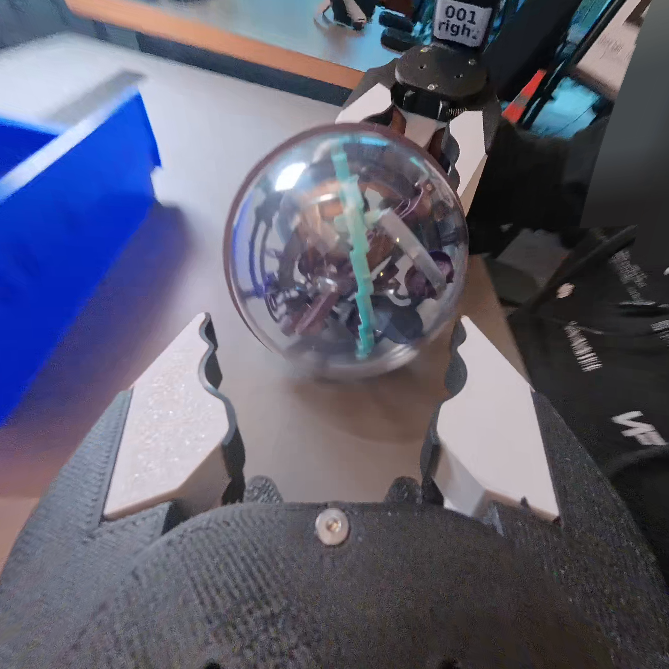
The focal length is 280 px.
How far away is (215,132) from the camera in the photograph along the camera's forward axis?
44.1cm

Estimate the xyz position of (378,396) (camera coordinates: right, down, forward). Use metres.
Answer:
(0.037, 0.053, 0.239)

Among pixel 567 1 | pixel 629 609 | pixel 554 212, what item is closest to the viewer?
pixel 629 609

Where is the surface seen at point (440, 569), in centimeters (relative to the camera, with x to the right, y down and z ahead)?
(1.7, 3.8, 4.5)

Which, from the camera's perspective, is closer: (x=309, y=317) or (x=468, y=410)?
(x=468, y=410)

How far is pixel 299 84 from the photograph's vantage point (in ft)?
2.009

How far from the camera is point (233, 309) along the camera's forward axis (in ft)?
0.857

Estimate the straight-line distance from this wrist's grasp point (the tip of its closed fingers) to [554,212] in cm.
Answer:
38.7

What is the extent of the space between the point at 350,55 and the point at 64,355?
802 millimetres

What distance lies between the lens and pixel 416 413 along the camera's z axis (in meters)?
0.236

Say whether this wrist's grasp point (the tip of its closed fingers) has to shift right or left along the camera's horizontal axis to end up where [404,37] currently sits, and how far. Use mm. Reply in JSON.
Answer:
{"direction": "right", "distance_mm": 199}

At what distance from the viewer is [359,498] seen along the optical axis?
0.193 meters

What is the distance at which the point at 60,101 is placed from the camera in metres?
0.403

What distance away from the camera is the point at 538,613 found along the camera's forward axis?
41 millimetres

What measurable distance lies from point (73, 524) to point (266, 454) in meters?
0.152

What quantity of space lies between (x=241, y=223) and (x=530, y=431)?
0.499 feet

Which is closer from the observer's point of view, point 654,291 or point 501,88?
point 654,291

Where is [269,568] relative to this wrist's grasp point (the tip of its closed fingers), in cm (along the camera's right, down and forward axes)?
(-1.1, 5.2, -10.8)

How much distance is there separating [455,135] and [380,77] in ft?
0.272

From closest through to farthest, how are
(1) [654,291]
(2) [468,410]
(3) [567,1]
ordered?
(2) [468,410], (1) [654,291], (3) [567,1]

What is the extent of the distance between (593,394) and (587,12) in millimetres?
5311

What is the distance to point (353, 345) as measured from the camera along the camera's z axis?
6.08 inches

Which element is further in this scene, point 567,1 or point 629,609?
point 567,1

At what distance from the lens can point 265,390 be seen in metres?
0.223

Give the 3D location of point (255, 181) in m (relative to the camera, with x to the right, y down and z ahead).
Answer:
(-0.042, -0.082, 0.150)

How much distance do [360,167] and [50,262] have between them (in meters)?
0.216

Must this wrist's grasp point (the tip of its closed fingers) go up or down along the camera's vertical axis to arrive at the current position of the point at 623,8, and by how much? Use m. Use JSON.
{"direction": "up", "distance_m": 0.584}
